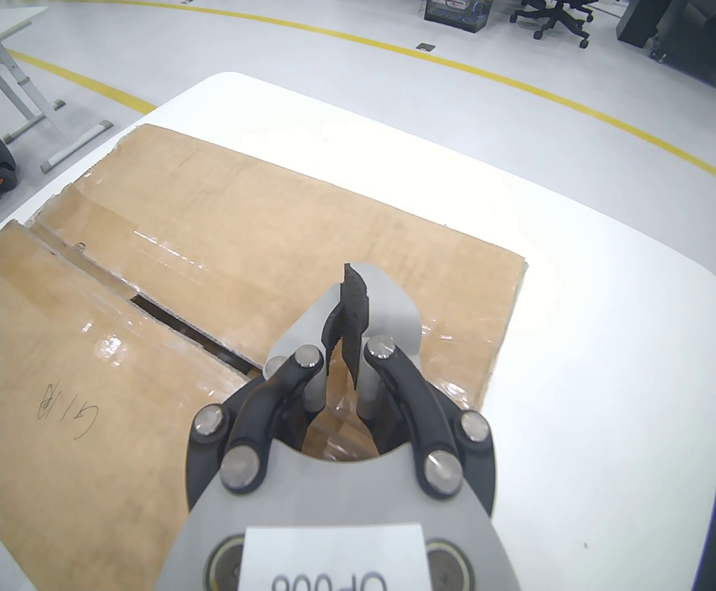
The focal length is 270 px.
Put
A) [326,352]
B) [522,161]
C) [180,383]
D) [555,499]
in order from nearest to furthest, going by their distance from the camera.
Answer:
[326,352]
[180,383]
[555,499]
[522,161]

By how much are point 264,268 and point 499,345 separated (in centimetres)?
12.6

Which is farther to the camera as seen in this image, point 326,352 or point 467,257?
point 467,257

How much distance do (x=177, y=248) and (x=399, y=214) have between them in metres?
0.13

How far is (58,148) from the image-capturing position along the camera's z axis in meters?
1.48

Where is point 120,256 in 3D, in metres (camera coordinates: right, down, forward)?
(-0.135, -0.019, 0.160)

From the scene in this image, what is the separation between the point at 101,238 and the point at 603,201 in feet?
5.81

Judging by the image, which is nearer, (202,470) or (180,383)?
(202,470)

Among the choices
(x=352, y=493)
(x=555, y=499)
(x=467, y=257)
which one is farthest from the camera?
(x=555, y=499)

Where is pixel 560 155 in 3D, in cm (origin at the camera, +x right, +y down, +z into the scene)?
(114.7, -70.0, 130.6)

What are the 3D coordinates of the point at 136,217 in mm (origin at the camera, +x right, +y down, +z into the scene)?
(-135, -47, 173)

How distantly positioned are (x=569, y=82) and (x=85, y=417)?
8.748ft

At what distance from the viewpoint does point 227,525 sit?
0.170 feet

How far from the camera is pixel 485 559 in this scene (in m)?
0.05

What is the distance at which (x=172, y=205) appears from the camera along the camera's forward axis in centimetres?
17.5

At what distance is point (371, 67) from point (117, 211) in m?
2.13

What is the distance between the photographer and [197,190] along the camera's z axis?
17.9cm

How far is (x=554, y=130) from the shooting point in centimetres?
139.5

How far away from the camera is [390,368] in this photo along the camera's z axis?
0.08 meters

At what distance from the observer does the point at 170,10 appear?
245.5 cm

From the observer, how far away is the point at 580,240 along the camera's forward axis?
33.6cm

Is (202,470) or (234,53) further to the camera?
(234,53)

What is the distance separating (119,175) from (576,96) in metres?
2.44
